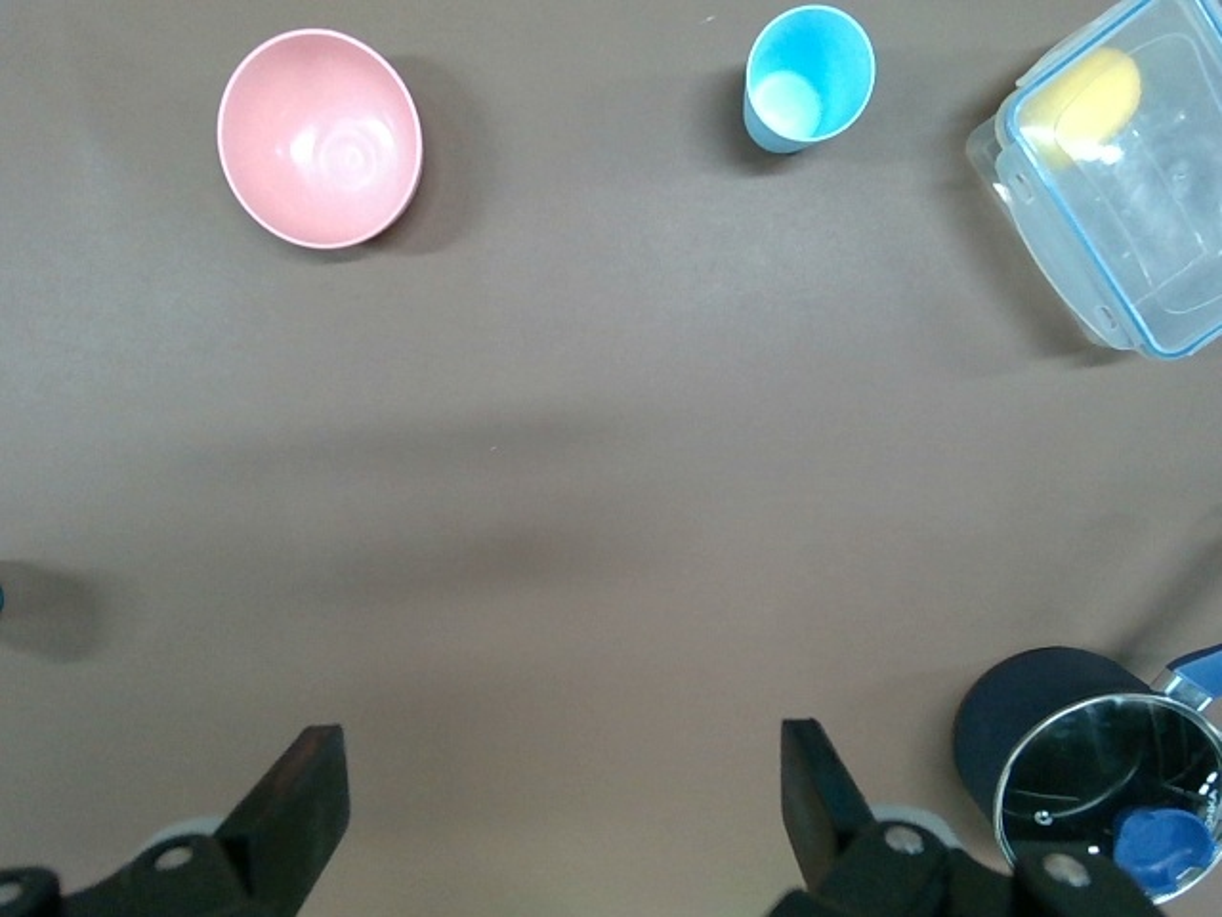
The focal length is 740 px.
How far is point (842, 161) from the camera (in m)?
0.52
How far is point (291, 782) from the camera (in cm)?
12.4
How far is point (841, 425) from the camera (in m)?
0.56
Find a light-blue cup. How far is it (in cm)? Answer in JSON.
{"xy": [812, 56], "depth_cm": 48.4}
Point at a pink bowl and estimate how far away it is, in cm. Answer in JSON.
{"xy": [319, 144], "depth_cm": 51.6}
